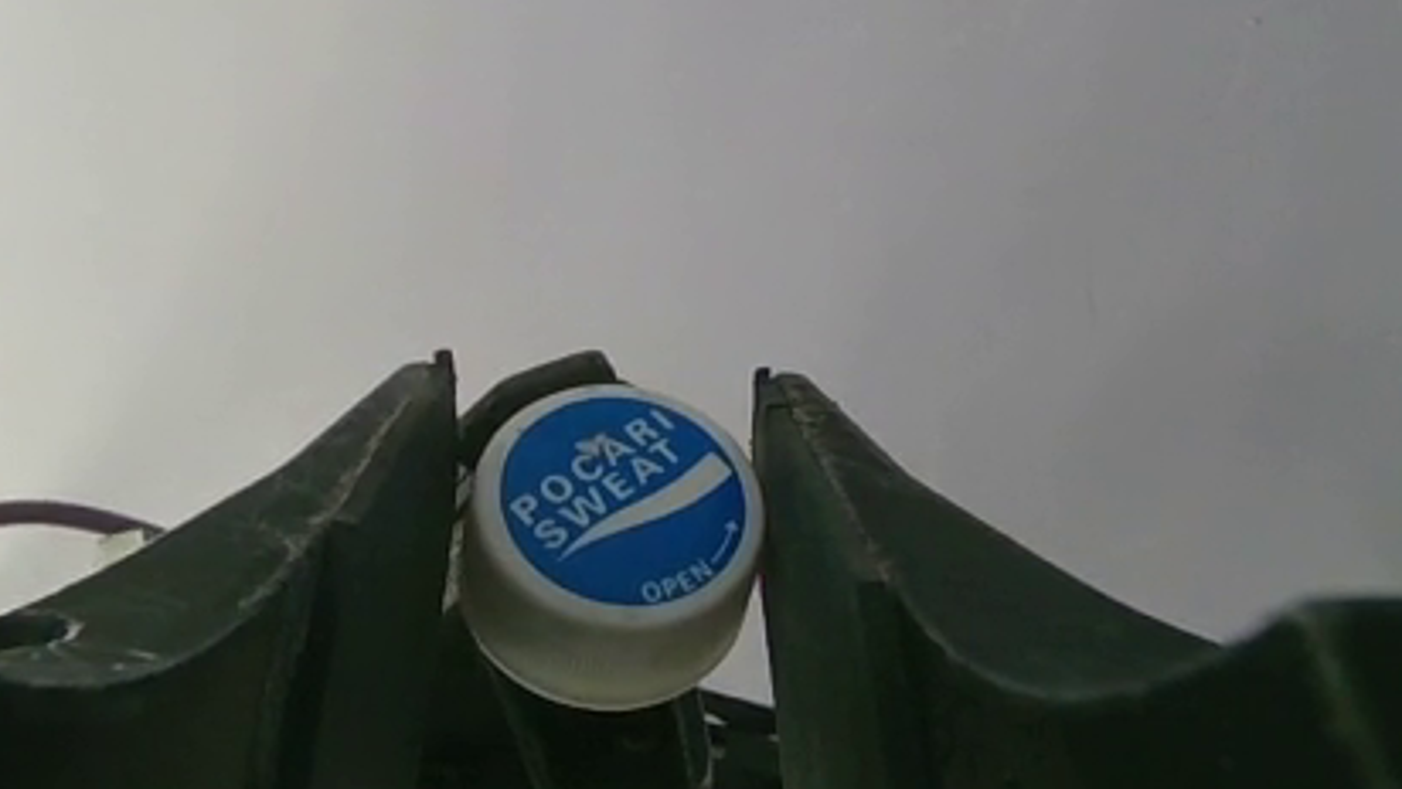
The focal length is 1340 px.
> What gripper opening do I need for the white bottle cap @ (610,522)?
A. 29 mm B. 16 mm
A
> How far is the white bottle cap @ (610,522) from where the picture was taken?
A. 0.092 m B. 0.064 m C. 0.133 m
C
